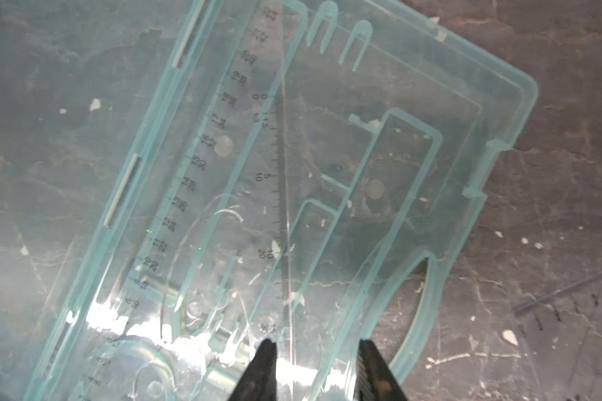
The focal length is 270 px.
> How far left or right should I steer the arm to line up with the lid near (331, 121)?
right: 0.004 m
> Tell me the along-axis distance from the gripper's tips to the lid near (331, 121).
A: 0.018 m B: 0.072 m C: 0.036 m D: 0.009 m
B
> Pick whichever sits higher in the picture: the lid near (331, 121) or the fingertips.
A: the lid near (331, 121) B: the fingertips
A
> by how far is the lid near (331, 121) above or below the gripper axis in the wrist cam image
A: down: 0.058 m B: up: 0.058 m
B
